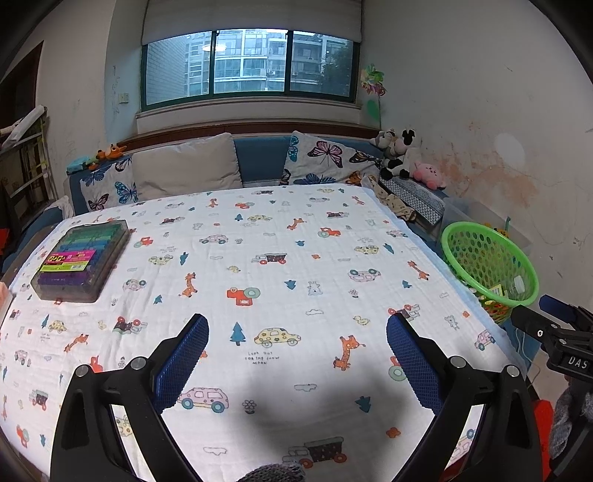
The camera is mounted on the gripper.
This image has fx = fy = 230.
> Along the viewing direction, how far away is the patterned cloth near [259, 282]?
32.2 centimeters.
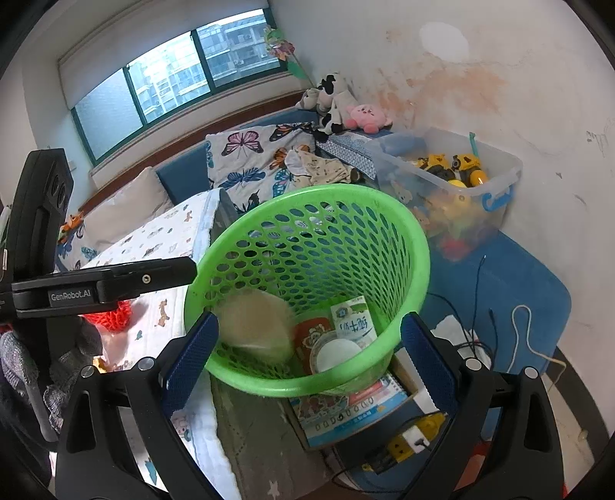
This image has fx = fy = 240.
> Along the viewing direction, how far away is the butterfly-print pillow near [253, 161]?
111.2 centimeters.
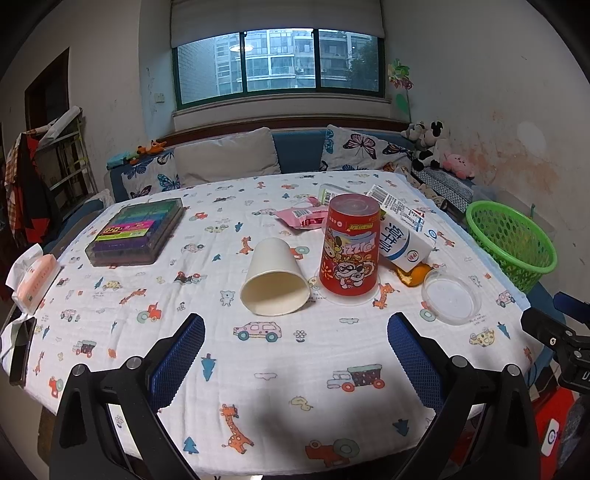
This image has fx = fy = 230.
> Along the viewing direction, how far away is the upturned red snack tub near [350, 246]?
23.0 centimeters.
